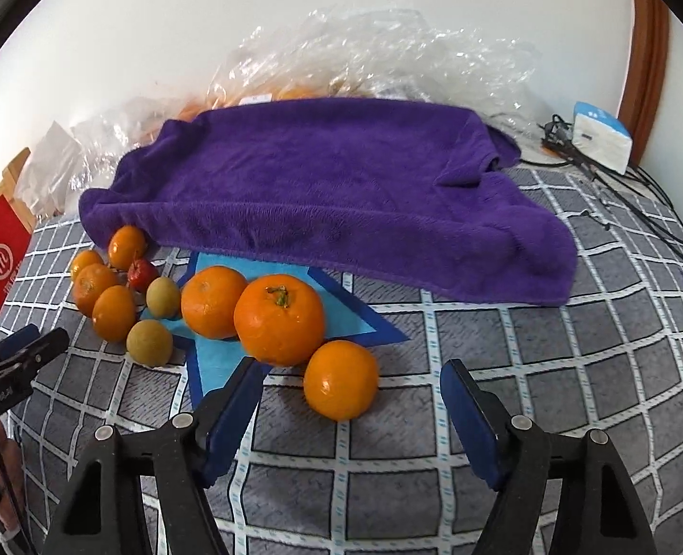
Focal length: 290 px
What's the depth of the small orange near <341, 379> in this frame? Tell me briefly.
Answer:
Maybe 107 mm.
Depth order question: does the purple towel near <336, 190> come after the large stemmed orange near <279, 326> going away from the camera?
Answer:
Yes.
Is it the case that the surface at <324, 525> is closer to the camera than the surface at <544, 363>?
Answer:
Yes.
Estimate the camera's range to the surface at <327, 429>. Answer in a sentence.
Answer:
That's 114 mm.
What's the spatial distance between the surface at <327, 429> and the large stemmed orange near <279, 326>? Answer in a sentence.
Answer:
It comes to 49 mm.
What's the depth to the surface at <413, 330>? Tell me briefly.
Answer:
Looks like 143 mm.
Estimate the distance from the camera to the surface at <453, 456>. Answer in a sentence.
Answer:
The camera is 100 mm from the surface at <453, 456>.
